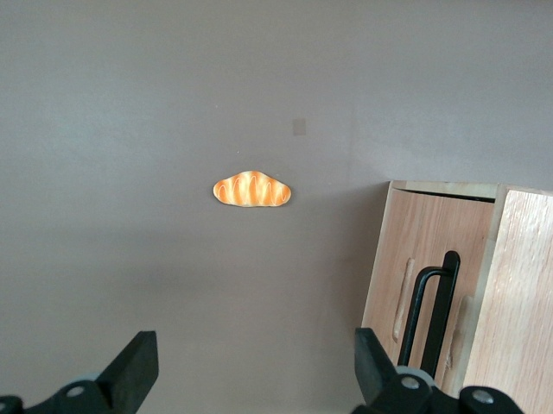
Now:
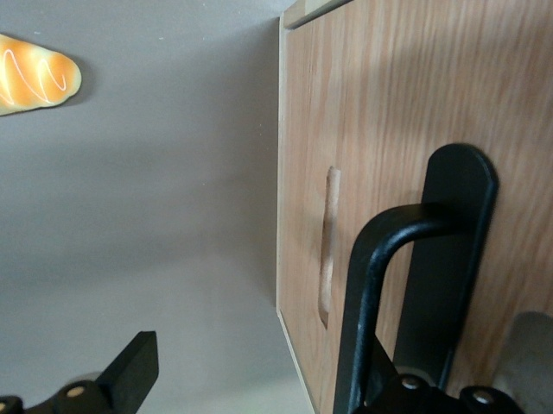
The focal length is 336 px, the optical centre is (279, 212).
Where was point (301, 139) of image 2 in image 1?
[394, 243]
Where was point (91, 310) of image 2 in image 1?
[249, 318]
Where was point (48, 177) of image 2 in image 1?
[257, 238]
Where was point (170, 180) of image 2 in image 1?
[315, 253]
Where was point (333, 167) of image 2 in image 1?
[410, 258]
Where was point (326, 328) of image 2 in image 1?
[396, 341]
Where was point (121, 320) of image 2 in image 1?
[263, 330]
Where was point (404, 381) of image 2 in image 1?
on the gripper
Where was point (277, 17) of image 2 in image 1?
[388, 181]
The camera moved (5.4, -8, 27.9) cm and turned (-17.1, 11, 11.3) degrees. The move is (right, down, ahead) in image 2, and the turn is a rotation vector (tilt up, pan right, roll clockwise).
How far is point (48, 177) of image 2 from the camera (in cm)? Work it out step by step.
Same point in image 1: (257, 238)
Lens distortion: small
Without the rotation = (257, 238) rotated by (17.1, -11, -11.3) degrees = (185, 147)
Shift in x = 185 - 48 = 137 px
Pixels from centre = 185 - 279 = -94 px
Depth = (focal length * move right - pixels from centre * move ahead) / shift = (336 * 5.4 - (-94) * 27.9) / 137 = (1814.4 - (-2622.6)) / 137 = 4437 / 137 = 32.4 cm
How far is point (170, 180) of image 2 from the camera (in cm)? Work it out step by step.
Same point in image 1: (315, 253)
Lens distortion: small
Without the rotation = (315, 253) rotated by (17.1, -11, -11.3) degrees = (248, 151)
Shift in x = 248 - 170 = 78 px
Pixels from centre = 248 - 279 = -31 px
Depth = (focal length * move right - pixels from centre * move ahead) / shift = (336 * 5.4 - (-31) * 27.9) / 78 = (1814.4 - (-864.9)) / 78 = 2679.3 / 78 = 34.4 cm
